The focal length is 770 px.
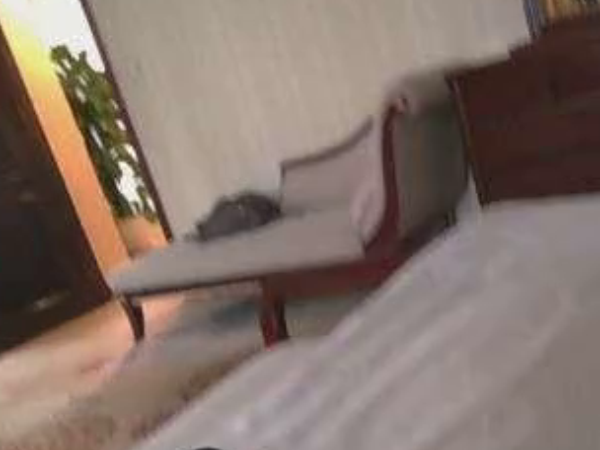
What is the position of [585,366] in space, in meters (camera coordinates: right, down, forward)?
(0.276, 0.135, 0.713)

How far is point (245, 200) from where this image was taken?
13.052ft

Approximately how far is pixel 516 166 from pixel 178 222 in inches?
88.55

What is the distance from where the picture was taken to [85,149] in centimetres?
546.8

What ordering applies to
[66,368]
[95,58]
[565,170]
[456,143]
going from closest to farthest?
1. [565,170]
2. [456,143]
3. [66,368]
4. [95,58]

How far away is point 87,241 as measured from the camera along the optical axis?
5.182m

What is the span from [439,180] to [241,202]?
1151mm

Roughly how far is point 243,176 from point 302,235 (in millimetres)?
986

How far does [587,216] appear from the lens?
1.240 metres

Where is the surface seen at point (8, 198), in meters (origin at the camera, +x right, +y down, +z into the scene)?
(-1.690, -0.138, 4.843)

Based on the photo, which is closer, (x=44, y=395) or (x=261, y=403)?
(x=261, y=403)

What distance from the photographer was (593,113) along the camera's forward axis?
268.6 centimetres

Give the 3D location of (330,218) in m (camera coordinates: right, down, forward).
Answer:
(0.141, -0.026, 3.463)

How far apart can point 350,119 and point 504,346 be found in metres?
3.019

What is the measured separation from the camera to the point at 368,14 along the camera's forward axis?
357.3 cm

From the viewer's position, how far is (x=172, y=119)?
4.372m

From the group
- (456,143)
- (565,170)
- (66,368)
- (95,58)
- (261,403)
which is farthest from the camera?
(95,58)

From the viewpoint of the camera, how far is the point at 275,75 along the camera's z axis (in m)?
3.932

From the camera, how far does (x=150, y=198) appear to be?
4.645 m

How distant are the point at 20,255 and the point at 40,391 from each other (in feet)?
4.540

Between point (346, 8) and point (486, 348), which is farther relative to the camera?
point (346, 8)

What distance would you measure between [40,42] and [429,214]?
3.189m

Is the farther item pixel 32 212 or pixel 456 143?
pixel 32 212
